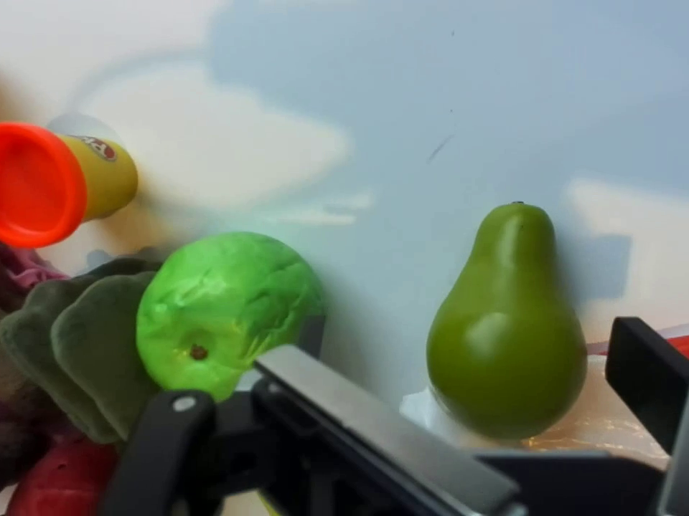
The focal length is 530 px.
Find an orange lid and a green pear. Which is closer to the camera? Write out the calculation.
Orange lid: pixel (27, 185), depth ~ 22.0 cm
Green pear: pixel (508, 336), depth ~ 19.4 cm
Depths: 19.4 < 22.0
Answer: green pear
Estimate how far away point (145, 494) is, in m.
0.078
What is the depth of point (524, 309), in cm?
19.5
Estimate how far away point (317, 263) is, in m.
0.262
